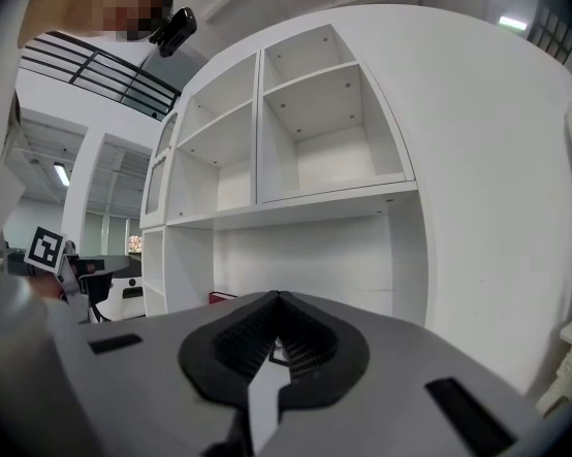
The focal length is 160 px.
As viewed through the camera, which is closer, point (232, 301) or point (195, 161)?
point (232, 301)

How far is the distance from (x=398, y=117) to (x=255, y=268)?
670mm

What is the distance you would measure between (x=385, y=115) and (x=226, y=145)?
1.786ft

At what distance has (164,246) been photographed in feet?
1.509

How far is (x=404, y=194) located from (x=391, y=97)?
0.621 ft

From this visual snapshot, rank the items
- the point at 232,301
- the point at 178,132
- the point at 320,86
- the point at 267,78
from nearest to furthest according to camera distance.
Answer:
the point at 232,301 → the point at 320,86 → the point at 267,78 → the point at 178,132

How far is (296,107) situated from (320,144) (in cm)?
16.7

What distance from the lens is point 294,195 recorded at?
273 mm

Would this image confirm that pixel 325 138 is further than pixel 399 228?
Yes

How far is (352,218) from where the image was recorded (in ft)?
1.575

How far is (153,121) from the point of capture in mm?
1345

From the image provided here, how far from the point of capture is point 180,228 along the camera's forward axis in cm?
51.8

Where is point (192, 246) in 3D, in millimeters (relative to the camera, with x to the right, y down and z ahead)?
(-371, 74, 564)

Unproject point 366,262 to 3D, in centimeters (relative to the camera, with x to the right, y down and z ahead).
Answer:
(24.8, 10.8, 45.3)

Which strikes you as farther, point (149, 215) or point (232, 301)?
point (149, 215)

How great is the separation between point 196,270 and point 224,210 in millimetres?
379

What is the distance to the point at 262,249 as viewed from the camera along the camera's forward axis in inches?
25.40

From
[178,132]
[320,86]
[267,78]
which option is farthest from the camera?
[178,132]

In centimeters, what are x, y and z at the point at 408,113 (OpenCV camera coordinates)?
(40.0, -36.1, 35.1)

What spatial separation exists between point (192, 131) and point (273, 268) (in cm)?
70.0

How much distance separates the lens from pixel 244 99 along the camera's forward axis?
1.949 ft

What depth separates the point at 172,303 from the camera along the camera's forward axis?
18.00 inches

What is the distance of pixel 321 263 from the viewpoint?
20.55 inches
